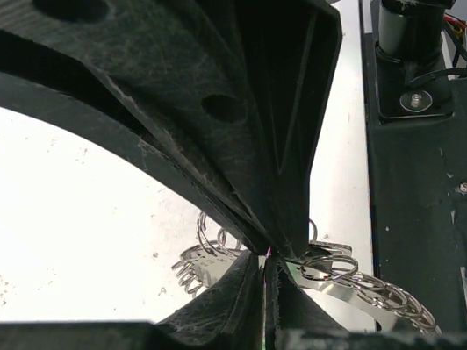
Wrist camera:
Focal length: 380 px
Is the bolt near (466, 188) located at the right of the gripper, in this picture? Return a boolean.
True
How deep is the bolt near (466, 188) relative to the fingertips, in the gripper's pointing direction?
0.143 m
